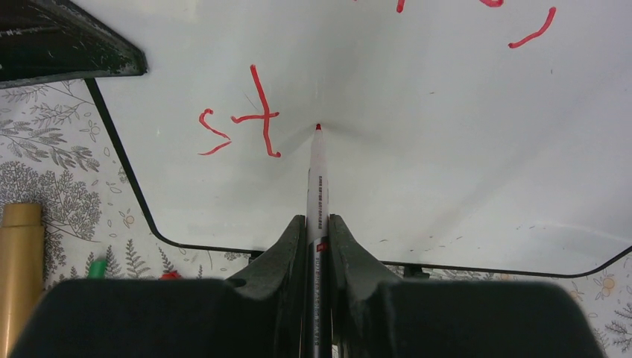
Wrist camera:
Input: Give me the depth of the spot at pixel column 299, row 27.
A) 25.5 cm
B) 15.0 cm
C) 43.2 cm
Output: B
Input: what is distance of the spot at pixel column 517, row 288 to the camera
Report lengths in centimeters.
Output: 3.2 cm
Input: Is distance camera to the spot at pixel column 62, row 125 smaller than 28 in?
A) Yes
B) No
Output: A
